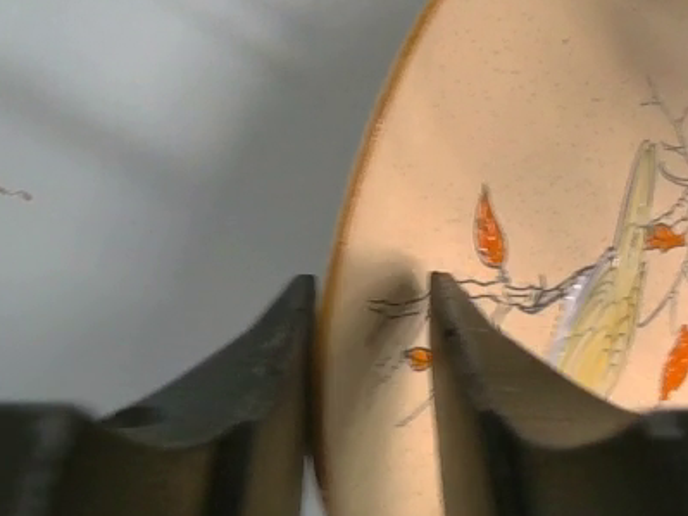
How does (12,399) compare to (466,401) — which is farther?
(12,399)

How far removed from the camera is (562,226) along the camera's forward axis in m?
0.172

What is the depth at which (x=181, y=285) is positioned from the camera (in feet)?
0.590

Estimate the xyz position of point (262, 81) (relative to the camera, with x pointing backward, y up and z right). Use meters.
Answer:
(-0.172, 0.046, -0.021)

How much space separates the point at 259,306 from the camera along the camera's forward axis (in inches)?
7.37

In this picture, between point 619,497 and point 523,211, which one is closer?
point 619,497

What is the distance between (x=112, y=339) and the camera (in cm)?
17.9

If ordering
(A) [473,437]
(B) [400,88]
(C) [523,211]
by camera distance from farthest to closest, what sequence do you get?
(C) [523,211] > (B) [400,88] > (A) [473,437]

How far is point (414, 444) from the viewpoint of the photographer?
155 mm

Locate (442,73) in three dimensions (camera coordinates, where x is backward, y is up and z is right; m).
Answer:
(-0.145, 0.041, 0.022)

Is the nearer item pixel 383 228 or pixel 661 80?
pixel 383 228

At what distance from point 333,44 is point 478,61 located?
0.044 meters

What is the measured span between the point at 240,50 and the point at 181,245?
0.172 ft

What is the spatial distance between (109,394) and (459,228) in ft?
0.333

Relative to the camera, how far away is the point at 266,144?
0.176 meters

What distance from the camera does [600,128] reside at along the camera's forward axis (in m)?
0.172

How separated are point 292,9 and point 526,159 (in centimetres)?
7.1

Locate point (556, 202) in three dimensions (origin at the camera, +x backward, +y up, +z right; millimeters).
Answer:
(-169, 15, 55)

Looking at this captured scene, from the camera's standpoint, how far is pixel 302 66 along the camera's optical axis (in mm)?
174

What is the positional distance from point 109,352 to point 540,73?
13.1 centimetres

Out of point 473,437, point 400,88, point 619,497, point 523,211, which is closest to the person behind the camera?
point 619,497

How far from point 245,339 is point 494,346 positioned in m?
0.039

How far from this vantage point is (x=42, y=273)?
16.9cm
